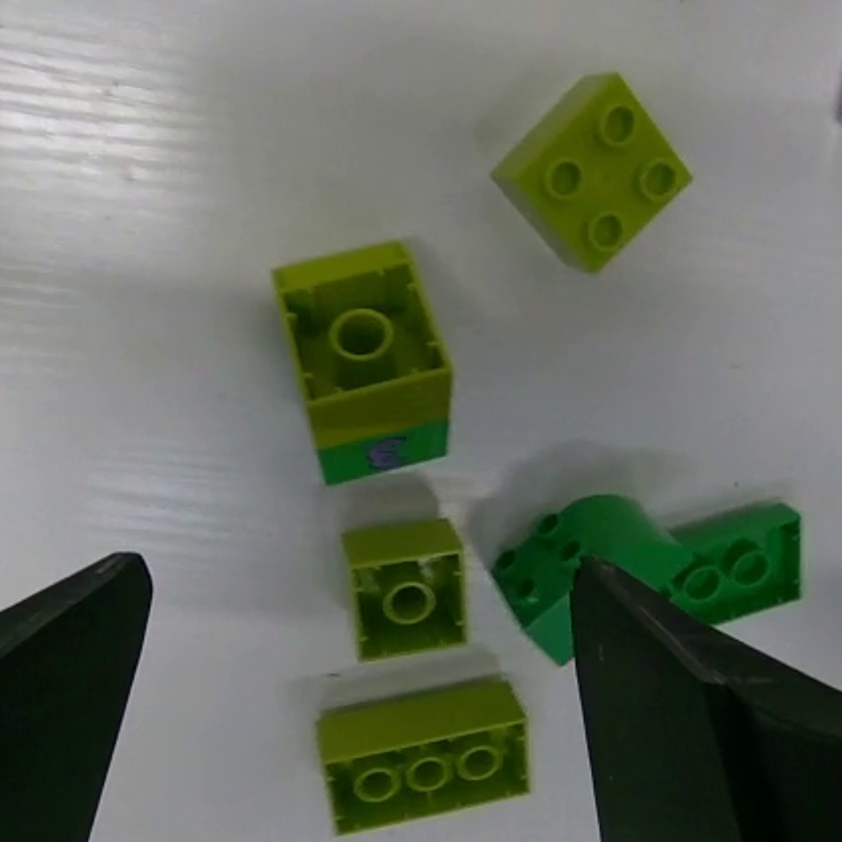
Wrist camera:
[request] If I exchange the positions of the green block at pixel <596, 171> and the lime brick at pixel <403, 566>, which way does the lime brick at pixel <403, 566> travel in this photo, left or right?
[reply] Right
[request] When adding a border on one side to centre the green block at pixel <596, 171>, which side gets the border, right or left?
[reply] Right
